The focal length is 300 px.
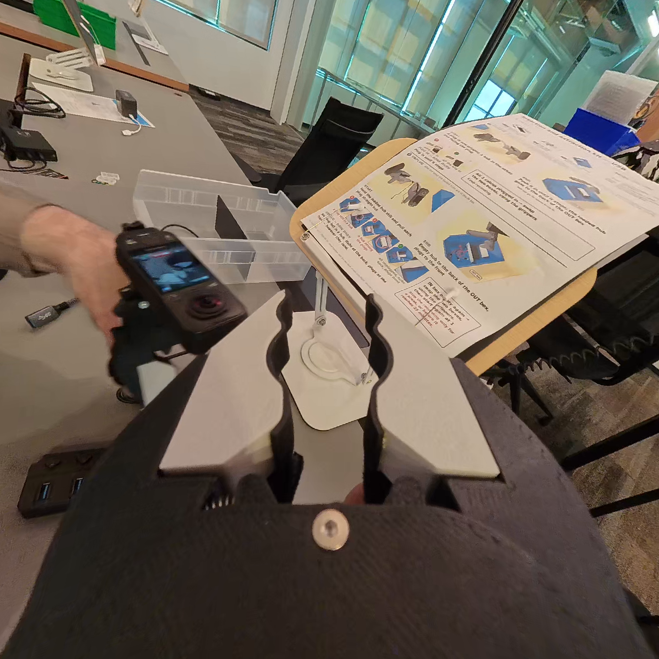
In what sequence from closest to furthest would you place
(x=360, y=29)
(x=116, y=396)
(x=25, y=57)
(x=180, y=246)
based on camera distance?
1. (x=180, y=246)
2. (x=116, y=396)
3. (x=25, y=57)
4. (x=360, y=29)

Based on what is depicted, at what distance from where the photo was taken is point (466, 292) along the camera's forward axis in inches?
13.09

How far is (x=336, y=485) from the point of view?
14.51 inches

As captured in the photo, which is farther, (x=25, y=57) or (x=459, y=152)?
(x=25, y=57)

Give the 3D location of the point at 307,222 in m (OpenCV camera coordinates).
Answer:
(-0.031, -0.154, 0.425)

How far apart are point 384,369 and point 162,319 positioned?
156 millimetres

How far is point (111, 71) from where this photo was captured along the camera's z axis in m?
1.315

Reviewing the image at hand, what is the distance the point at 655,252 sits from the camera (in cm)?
146.1

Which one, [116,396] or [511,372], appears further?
[511,372]

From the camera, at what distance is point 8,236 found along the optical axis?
0.749 feet

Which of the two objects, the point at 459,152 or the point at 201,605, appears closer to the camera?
the point at 201,605

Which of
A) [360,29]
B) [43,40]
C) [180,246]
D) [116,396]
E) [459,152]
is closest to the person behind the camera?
[180,246]

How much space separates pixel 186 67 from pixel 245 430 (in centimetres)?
551.9

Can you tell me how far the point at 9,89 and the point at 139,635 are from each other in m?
1.443

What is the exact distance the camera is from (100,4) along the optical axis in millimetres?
2194

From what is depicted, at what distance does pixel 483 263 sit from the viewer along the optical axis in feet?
1.109

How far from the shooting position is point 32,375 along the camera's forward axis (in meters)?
0.327

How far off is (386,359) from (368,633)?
65 millimetres

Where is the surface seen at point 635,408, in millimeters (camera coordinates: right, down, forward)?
(2522, 652, 2473)

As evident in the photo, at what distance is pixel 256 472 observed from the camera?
0.226ft

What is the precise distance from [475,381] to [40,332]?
0.479 m

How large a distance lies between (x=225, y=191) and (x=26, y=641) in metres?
0.682

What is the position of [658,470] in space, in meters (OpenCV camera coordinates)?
(2.162, 0.927, 1.979)
